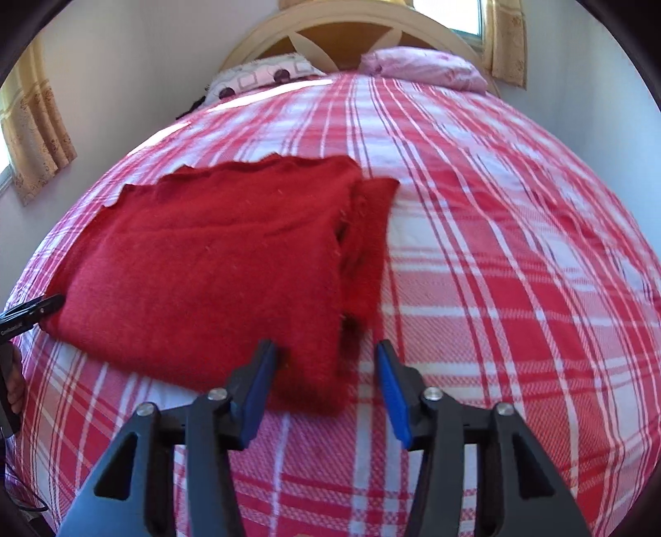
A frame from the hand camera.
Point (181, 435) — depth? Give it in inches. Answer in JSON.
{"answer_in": 2.4}
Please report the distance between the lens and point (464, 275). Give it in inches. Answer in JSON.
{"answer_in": 6.2}
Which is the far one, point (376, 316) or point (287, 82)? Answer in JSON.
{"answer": "point (287, 82)"}
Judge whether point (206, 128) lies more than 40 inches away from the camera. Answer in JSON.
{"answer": false}
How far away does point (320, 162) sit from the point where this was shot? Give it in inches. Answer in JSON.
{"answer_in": 10.0}
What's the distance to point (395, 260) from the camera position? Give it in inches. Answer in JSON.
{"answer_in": 6.9}
